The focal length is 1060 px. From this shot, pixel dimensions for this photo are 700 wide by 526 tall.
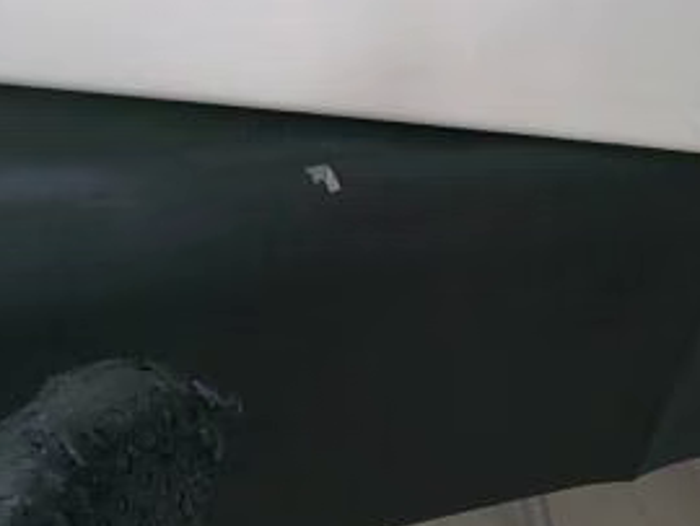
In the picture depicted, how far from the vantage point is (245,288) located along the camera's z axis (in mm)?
153

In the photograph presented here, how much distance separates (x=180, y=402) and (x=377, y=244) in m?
0.065

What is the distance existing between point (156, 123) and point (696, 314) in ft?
0.325

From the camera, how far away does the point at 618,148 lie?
0.506 ft

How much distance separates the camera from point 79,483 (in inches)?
2.87

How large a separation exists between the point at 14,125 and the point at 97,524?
0.081m

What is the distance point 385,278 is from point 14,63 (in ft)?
0.193

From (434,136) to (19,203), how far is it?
0.057 m

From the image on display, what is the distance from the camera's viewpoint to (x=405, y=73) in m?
0.139

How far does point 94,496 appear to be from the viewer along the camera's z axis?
74mm

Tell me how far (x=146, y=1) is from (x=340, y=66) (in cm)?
2.5

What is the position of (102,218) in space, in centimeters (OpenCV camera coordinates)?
(-3.2, -0.6, 14.0)

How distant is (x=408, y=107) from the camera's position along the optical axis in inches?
5.66

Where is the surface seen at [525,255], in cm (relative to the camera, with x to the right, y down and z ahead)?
(2.7, -0.1, 16.3)

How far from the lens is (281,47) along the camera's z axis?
0.138 meters

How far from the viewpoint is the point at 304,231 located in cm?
14.9

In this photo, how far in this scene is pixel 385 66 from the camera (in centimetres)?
13.8

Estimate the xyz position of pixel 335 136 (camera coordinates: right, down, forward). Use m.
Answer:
(-0.002, -0.018, 0.149)
